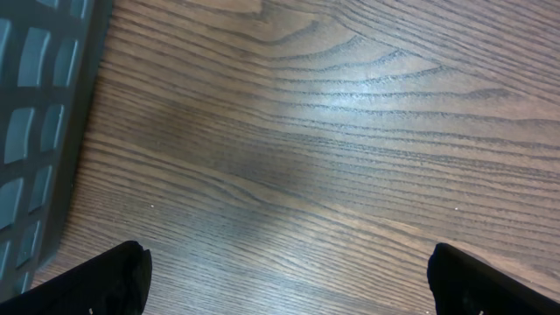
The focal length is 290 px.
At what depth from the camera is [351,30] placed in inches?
7.65

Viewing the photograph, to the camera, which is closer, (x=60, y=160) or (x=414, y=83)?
(x=60, y=160)

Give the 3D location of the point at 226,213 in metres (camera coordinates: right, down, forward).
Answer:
(-0.043, 0.042, 0.220)

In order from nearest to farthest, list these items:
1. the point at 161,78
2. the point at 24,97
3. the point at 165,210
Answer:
the point at 24,97 < the point at 161,78 < the point at 165,210

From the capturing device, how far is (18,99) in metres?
0.124

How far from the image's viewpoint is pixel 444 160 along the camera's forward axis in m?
0.214

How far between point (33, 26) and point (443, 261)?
0.180 m

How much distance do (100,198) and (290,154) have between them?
15.0 centimetres

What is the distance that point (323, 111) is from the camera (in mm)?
205

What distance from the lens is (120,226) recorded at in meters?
0.221

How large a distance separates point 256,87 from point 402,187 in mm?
133

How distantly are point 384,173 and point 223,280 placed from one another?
15.5cm

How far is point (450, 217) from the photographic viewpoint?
0.223 meters

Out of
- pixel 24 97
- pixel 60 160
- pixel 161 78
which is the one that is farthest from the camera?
pixel 161 78

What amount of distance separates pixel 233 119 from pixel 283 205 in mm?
75

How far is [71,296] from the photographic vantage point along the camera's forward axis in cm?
6.3

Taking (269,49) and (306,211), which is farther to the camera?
(306,211)

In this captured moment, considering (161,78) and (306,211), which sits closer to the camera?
(161,78)

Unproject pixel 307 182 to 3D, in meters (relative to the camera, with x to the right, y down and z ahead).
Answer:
(0.020, 0.018, 0.216)

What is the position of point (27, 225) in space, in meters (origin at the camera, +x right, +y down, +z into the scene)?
(-0.143, 0.038, 0.158)

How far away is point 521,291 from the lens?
2.44 inches

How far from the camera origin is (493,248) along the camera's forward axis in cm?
22.9

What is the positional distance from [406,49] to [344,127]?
0.224 feet
